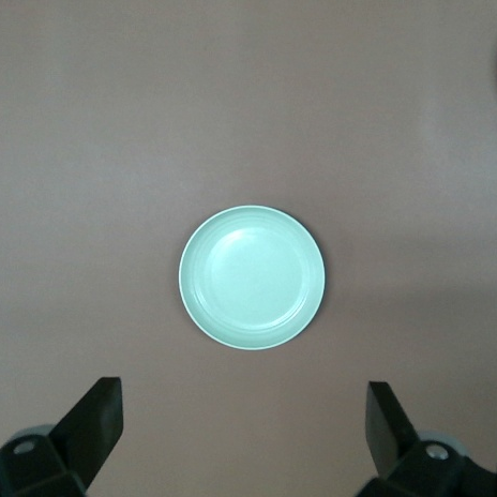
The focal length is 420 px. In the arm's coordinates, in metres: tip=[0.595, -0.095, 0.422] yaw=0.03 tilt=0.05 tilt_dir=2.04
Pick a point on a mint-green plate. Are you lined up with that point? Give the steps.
Mint-green plate: at (252, 267)
Where the gripper would land: (270, 274)
Gap right in the image ≈ -0.025 m
Gap up in the image ≈ 0.011 m
Image right, in the arm's axes = (cos(yaw), sin(yaw)) = (cos(0.03), sin(0.03)) = (1.000, 0.030)
Image up, in the arm's axes = (-sin(yaw), cos(yaw)) = (-0.030, 1.000)
Move = gap right × image right + gap up × image up = -0.025 × (1.000, 0.030) + 0.011 × (-0.030, 1.000) = (-0.025, 0.010) m
Goal = tip + move = (0.595, -0.095) + (-0.025, 0.010) = (0.570, -0.085) m
Distance to move = √((-0.025)² + 0.010²) = 0.027 m
Lined up (within 0.02 m)? 0.027 ≥ 0.02, so no
